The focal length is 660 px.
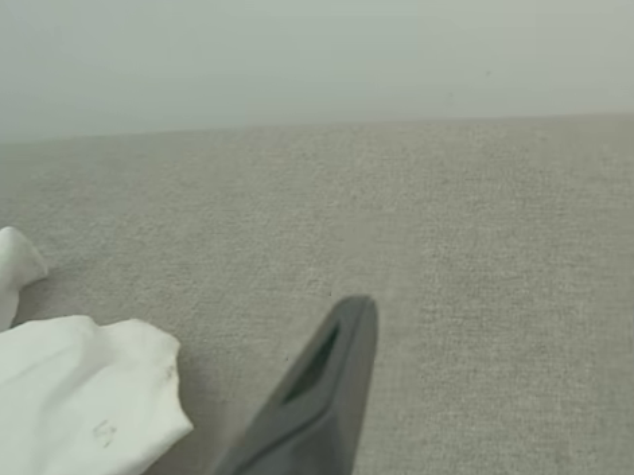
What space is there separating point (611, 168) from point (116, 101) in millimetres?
544

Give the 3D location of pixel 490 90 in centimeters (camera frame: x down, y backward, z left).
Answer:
(-14.0, -61.1, -16.1)

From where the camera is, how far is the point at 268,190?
16.71 inches

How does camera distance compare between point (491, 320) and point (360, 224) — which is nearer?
point (491, 320)

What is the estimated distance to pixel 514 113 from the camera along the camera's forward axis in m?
0.614

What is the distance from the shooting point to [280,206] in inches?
15.97

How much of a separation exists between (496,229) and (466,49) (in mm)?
315

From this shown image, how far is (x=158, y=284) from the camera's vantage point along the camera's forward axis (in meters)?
0.369

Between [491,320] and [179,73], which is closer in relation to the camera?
[491,320]

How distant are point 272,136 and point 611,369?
1.081 feet

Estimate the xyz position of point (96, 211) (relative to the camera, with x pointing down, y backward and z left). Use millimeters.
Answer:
(-15, -453, 130)

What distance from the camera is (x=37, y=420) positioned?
0.268m

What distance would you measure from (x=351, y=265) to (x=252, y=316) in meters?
0.053

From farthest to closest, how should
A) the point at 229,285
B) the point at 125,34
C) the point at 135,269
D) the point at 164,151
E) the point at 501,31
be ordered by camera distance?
the point at 125,34 → the point at 501,31 → the point at 164,151 → the point at 135,269 → the point at 229,285

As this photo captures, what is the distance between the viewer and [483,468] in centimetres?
22.8

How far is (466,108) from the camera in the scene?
0.628 meters

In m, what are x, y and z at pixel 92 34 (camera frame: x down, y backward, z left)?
(-0.194, -0.716, 0.207)

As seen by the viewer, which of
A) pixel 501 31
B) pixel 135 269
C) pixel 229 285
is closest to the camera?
pixel 229 285

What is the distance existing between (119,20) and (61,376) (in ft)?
1.622

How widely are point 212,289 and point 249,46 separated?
37.6 centimetres

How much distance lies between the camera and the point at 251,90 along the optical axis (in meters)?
0.695

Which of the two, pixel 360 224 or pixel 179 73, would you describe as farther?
pixel 179 73

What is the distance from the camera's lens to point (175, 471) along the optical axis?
26.9cm
